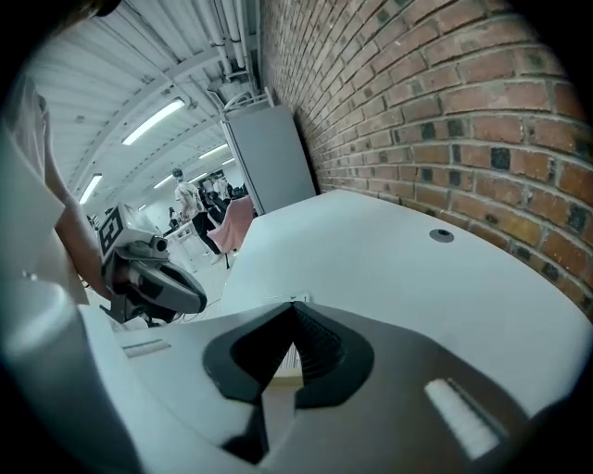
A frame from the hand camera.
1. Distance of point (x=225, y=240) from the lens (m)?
Its depth is about 1.738 m.
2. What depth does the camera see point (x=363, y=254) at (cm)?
29.2 cm.
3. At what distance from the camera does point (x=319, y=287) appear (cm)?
That's 25.4 cm.
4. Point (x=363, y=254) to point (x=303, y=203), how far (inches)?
It comes to 24.4 in.
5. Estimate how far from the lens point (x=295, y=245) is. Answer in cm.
Roughly 42.5 cm.
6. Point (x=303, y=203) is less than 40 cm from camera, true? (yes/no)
no
